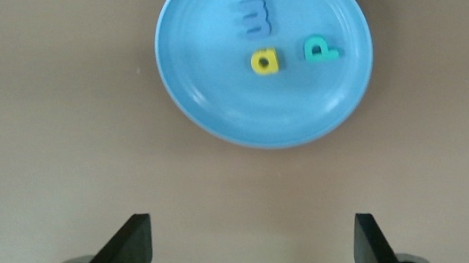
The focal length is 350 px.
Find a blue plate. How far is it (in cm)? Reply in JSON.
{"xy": [248, 2], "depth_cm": 30.1}
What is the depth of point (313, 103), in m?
0.35
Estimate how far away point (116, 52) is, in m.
0.35
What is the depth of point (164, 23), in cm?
30.5
